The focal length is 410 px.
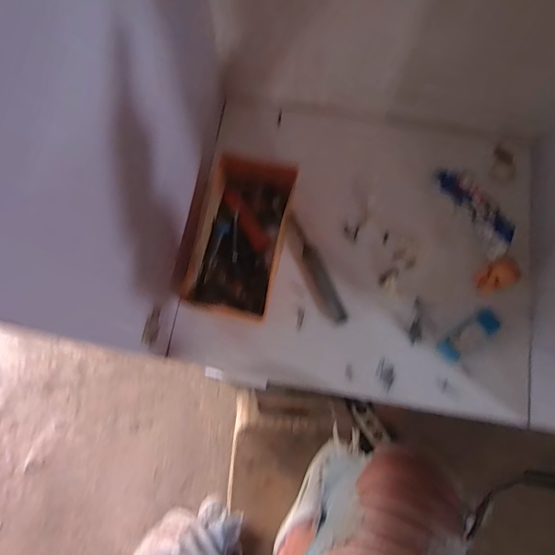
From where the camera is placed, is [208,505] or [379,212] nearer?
[379,212]

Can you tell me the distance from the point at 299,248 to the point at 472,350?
30.3cm

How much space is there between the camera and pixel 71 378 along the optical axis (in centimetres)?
145.0

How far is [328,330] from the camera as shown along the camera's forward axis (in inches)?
24.46

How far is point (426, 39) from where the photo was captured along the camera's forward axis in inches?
22.14

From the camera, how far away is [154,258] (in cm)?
48.0

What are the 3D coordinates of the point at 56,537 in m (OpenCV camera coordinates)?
(-0.738, 0.869, 1.357)

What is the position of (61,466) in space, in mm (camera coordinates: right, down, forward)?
(-739, 650, 1393)

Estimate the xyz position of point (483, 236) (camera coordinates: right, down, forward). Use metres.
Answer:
(0.327, -0.064, 0.645)

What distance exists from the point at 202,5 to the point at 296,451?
0.835 metres

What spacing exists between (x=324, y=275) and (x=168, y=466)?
105.2cm

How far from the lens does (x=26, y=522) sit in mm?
1364

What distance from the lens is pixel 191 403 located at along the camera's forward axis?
140.8 centimetres

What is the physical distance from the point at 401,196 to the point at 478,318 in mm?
236

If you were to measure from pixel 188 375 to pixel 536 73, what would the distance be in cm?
125.9

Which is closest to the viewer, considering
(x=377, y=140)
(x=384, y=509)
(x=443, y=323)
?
(x=384, y=509)

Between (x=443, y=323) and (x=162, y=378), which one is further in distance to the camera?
(x=162, y=378)

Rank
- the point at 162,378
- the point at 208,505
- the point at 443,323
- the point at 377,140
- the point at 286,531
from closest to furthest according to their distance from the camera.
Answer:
1. the point at 443,323
2. the point at 377,140
3. the point at 286,531
4. the point at 208,505
5. the point at 162,378

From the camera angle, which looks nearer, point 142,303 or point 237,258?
point 142,303

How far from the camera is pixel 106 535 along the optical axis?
1339mm

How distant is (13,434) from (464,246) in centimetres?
154.7

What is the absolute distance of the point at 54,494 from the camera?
1.378 metres

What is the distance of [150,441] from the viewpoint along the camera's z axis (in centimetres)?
138.5
